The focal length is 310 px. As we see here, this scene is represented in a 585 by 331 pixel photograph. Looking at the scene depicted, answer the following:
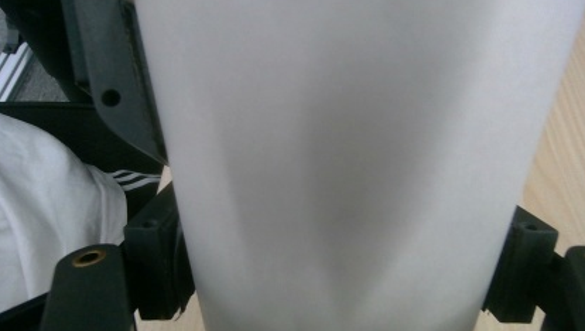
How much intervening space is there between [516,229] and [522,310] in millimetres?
20

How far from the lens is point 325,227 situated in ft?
0.177

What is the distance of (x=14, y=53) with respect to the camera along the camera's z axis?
2.540 feet

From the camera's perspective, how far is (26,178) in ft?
0.782

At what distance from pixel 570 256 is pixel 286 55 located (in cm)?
7.2

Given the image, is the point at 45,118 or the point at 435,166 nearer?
the point at 435,166

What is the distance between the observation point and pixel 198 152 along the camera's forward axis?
0.172ft

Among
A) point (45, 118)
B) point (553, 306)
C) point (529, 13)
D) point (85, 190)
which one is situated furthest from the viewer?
point (45, 118)

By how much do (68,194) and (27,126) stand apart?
3.54 inches

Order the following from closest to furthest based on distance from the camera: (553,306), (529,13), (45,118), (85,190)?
(529,13), (553,306), (85,190), (45,118)

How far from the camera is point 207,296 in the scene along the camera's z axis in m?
0.069

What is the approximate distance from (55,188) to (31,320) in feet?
0.738

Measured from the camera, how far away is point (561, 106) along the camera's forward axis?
0.790 ft

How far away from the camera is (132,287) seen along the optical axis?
0.224 feet

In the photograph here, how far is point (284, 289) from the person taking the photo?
0.060m

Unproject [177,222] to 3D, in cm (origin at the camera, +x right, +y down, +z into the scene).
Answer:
(-2.7, 1.3, 7.2)

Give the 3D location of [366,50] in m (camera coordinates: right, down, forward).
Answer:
(0.010, -0.016, 0.041)

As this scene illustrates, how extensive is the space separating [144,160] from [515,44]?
0.351 metres

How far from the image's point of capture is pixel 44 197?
234 mm

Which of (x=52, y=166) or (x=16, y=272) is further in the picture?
(x=52, y=166)

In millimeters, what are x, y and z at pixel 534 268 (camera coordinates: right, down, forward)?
(54, 23, 68)

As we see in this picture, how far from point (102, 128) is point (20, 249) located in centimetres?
17.1

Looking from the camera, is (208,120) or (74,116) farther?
(74,116)
